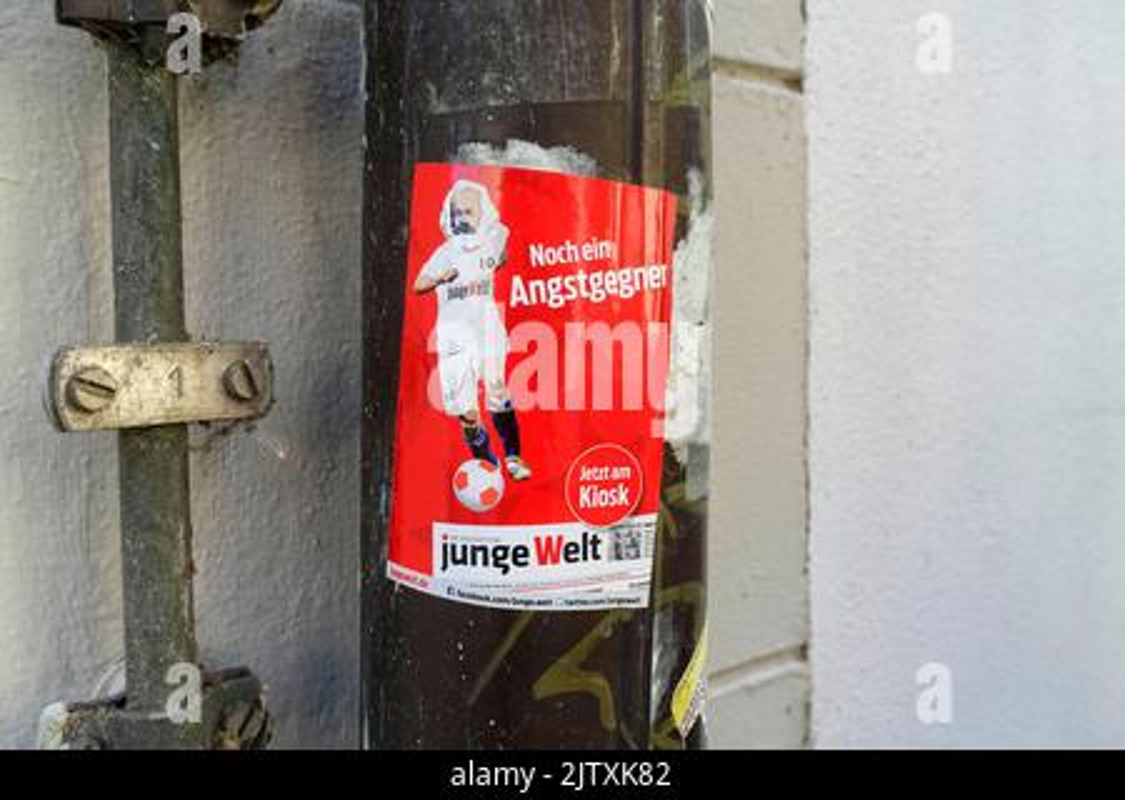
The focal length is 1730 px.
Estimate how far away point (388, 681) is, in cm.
43.1
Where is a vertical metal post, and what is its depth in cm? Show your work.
Position in the image: (151, 323)
Opposite edges: (146, 28), (161, 708)
Apparent size = sqrt((161 - 146)**2 + (708 - 28)**2) = 680 px
Actual size ~ 16.4 cm
Depth = focal length * actual size / apparent size = 1730 * 16.4 / 680 = 41.7 cm
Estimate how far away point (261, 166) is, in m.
0.456
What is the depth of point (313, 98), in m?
0.463
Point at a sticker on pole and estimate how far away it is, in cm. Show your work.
Position in the image: (533, 391)
Opposite edges: (523, 606), (538, 171)
Apparent size = sqrt((538 - 523)**2 + (606 - 171)**2) = 435 px
Actual size ~ 10.3 cm
Depth = focal length * actual size / apparent size = 1730 * 10.3 / 435 = 41.0 cm
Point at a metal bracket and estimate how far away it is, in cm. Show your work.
Position in the image: (158, 386)
Opposite edges: (48, 391), (271, 378)
Apparent size = sqrt((271 - 48)**2 + (391 - 378)**2) = 223 px
Actual size ~ 5.3 cm
Depth = focal length * actual size / apparent size = 1730 * 5.3 / 223 = 41.1 cm
